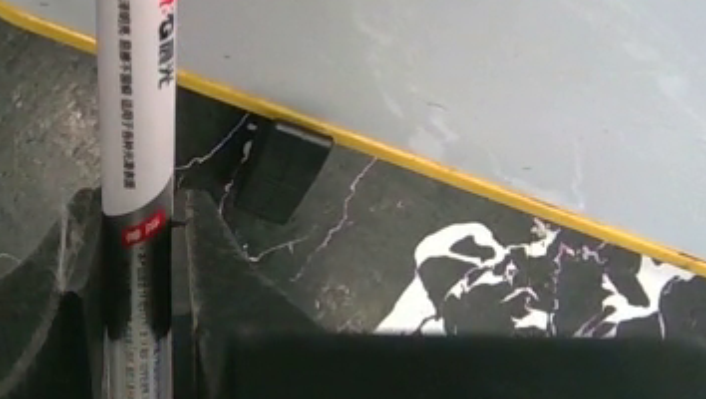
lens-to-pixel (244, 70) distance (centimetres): 17.6
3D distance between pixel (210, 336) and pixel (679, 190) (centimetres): 12.6
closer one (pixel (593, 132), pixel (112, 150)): pixel (112, 150)
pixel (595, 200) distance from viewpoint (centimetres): 19.3
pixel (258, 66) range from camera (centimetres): 17.2
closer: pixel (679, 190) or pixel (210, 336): pixel (210, 336)
